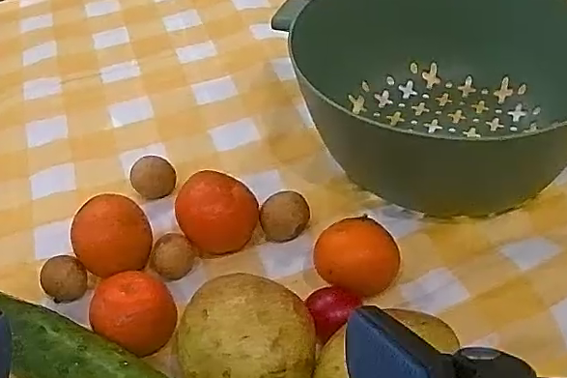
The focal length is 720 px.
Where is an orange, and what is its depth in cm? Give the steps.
Pixel: (213, 207)
Edge pixels: (185, 180), (246, 242)
Size in the image = sqrt((246 - 185)^2 + (242 - 180)^2) = 87 px
Physical size: about 4.7 cm
Distance from the camera = focal length * physical size / size in the image = 720 * 4.7 / 87 = 38.9 cm
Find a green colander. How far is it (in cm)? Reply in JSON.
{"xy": [450, 85], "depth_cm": 48.9}
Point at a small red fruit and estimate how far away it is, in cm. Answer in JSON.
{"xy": [331, 304], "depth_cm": 34.2}
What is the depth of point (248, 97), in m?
0.513
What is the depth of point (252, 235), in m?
0.412
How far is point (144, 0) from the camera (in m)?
0.651
